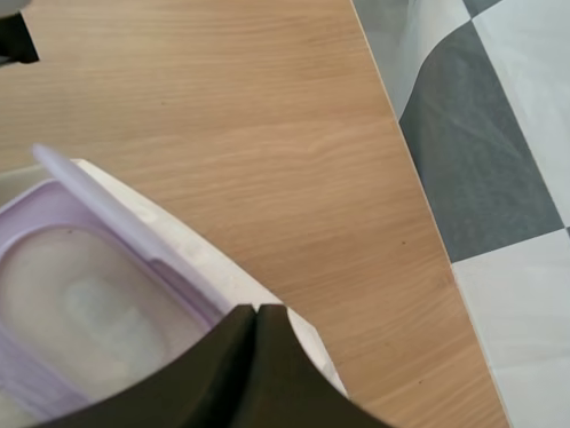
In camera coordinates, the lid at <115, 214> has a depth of 0.16m.
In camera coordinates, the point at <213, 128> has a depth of 0.29m.
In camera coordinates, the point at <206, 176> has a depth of 0.28m.
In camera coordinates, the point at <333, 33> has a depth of 0.35m.
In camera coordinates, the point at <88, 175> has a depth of 0.16m.
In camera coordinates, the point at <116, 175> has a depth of 0.26m.
